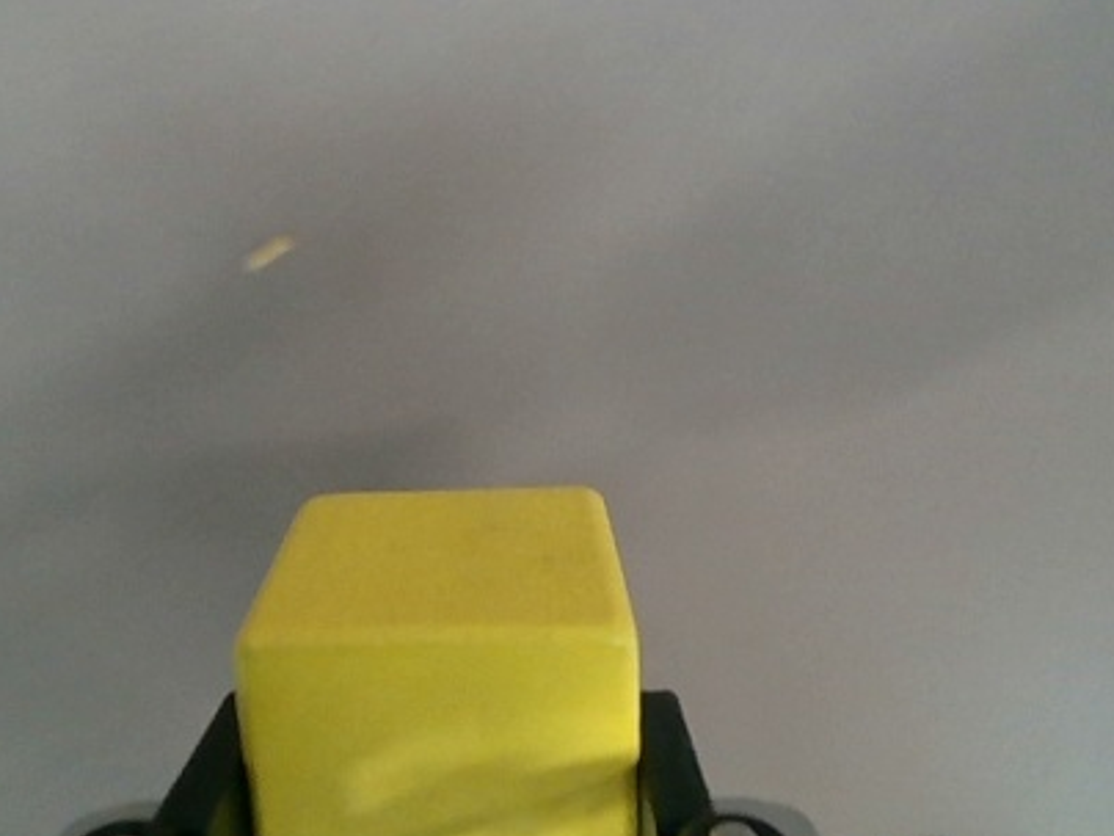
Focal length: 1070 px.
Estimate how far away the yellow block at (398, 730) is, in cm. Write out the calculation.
True size ≈ 4.9 cm
Endpoints: (245, 735), (639, 724)
Size in pixels = √((639 - 245)² + (735 - 724)²) = 394 px
Depth = focal length · true size / size in pixels = 1070 · 4.9 / 394 = 13.3 cm
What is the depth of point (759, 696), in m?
0.311
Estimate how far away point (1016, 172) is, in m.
0.256
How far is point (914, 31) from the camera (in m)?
0.241
